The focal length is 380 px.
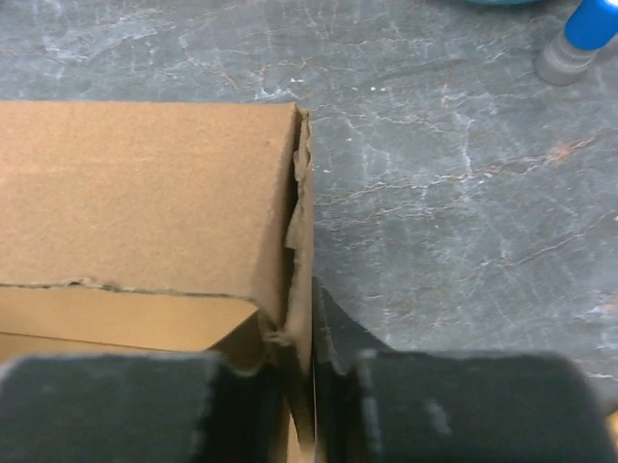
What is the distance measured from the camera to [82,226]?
0.270 feet

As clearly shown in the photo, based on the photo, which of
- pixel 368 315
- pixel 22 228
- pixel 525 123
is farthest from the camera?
pixel 525 123

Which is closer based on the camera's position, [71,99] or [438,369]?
[438,369]

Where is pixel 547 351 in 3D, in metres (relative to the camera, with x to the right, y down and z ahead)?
(0.143, 0.071, 0.222)

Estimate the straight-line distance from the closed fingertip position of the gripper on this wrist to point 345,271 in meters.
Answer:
0.100

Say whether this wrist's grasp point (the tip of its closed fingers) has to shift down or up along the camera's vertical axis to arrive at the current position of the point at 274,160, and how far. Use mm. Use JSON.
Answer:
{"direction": "up", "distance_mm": 39}

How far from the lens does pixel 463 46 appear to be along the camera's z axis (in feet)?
0.915

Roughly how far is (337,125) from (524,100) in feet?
0.436

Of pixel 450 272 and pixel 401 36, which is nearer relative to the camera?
pixel 450 272

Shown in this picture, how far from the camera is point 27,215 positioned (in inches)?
3.37

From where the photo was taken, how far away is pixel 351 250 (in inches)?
9.77

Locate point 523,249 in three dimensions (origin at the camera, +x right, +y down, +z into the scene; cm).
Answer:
(13.8, 1.1, 23.8)

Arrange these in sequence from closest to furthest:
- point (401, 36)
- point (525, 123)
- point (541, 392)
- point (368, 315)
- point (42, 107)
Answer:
point (541, 392)
point (42, 107)
point (368, 315)
point (525, 123)
point (401, 36)

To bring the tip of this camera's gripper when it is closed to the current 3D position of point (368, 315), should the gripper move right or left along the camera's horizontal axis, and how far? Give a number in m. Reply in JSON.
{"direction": "right", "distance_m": 0.040}

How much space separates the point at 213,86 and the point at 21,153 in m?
0.209

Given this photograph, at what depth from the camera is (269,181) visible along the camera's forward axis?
3.57 inches

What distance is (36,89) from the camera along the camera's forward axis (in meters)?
0.305

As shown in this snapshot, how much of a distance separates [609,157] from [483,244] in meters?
0.105

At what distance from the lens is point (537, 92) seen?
0.264 m

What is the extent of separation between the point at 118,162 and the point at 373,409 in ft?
0.296

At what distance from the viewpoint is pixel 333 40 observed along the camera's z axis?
0.953 feet

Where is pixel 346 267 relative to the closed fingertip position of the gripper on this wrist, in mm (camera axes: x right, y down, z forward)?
(27, 2, 97)

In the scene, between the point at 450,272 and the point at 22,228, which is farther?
the point at 450,272

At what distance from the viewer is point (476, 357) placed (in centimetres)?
3.4

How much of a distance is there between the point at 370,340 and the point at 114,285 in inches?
2.16

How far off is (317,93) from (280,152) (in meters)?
0.200

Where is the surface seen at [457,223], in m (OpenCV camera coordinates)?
(0.098, -0.006, 0.246)
